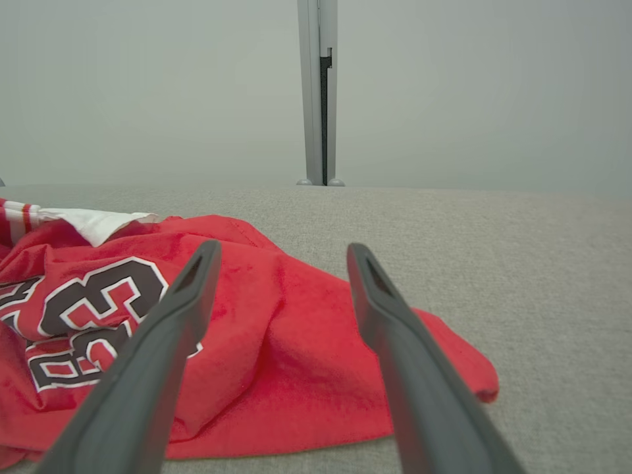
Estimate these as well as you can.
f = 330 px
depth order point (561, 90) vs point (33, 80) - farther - Point (33, 80)
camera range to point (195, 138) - 27.7 inches
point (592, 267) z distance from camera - 10.5 inches
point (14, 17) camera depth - 23.9 inches
